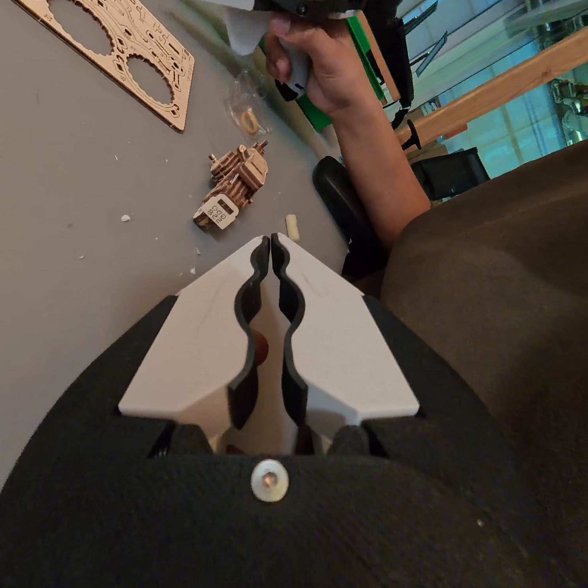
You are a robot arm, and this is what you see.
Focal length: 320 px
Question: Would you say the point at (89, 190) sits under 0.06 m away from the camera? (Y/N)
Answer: N

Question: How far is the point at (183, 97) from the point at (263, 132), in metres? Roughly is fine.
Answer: 0.11

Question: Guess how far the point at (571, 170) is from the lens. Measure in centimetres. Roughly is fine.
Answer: 27

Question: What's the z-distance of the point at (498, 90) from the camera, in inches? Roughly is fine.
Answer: 87

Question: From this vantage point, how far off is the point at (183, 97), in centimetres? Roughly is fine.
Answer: 21

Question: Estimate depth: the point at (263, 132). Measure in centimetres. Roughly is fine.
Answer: 30

